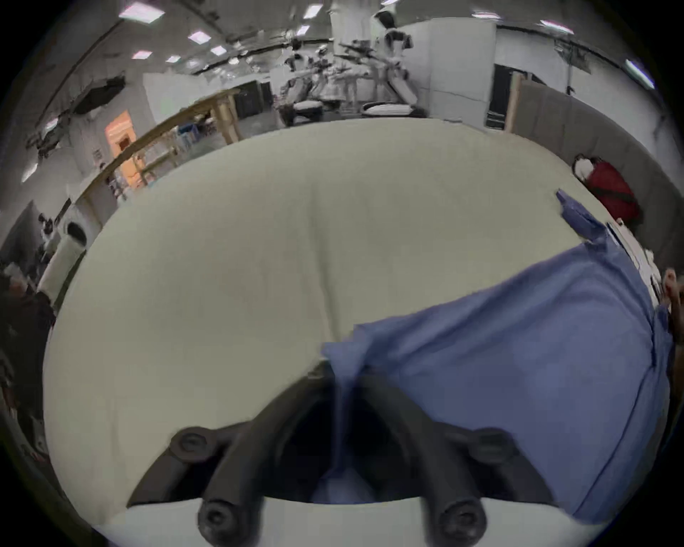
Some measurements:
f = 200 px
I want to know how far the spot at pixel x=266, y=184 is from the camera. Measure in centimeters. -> 27
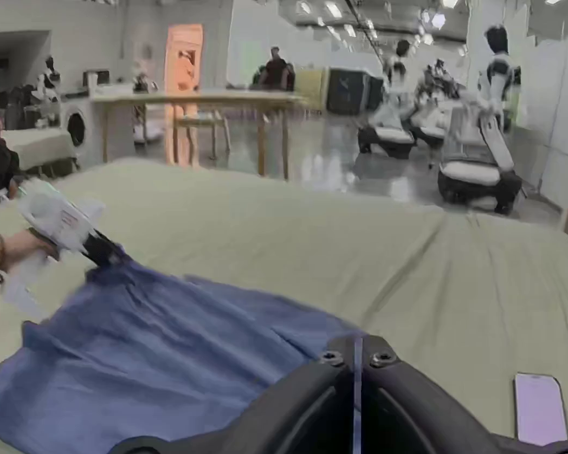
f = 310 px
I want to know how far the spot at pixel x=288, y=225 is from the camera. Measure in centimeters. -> 81
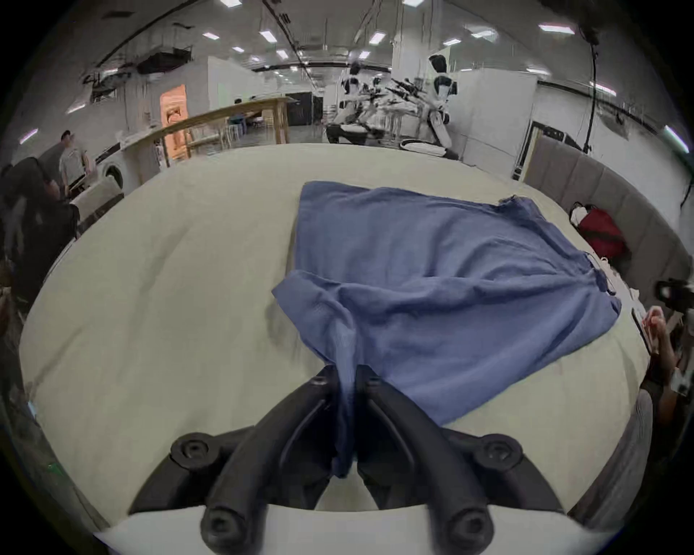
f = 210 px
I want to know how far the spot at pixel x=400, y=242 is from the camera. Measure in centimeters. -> 24
